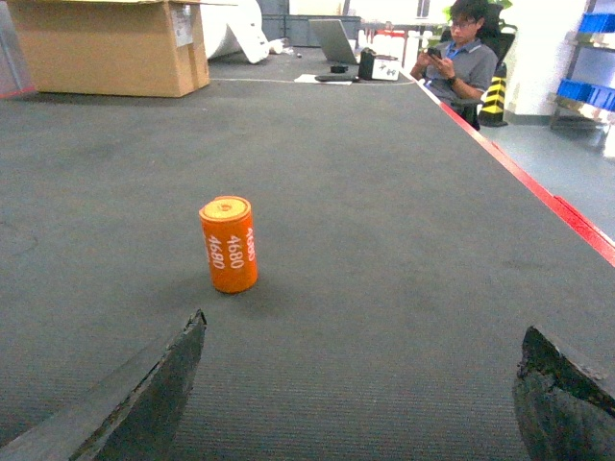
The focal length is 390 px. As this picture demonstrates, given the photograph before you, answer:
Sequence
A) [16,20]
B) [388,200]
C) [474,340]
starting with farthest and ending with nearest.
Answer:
[16,20] > [388,200] > [474,340]

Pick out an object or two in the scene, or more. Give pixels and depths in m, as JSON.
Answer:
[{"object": "orange battery", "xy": [229, 245], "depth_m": 0.341}]

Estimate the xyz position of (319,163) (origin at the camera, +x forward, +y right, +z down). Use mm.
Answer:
(692, 8, -136)

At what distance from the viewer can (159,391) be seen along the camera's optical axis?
0.258 ft

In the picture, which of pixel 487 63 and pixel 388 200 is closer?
pixel 388 200

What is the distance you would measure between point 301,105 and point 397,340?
0.92 metres

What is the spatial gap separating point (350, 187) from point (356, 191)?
1.5 cm

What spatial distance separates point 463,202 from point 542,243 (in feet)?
0.43

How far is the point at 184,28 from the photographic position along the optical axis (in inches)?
44.91

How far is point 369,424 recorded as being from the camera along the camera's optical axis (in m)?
0.27

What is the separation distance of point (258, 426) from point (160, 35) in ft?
3.69

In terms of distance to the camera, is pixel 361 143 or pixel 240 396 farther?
pixel 361 143

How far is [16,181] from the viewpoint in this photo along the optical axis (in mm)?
593

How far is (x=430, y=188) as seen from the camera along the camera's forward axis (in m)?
0.61

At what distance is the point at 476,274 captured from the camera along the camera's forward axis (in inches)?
15.99

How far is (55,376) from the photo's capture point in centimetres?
28.6

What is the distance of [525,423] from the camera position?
0.09 m

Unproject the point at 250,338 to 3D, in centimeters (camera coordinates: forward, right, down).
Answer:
(32.1, -5.4, 8.3)
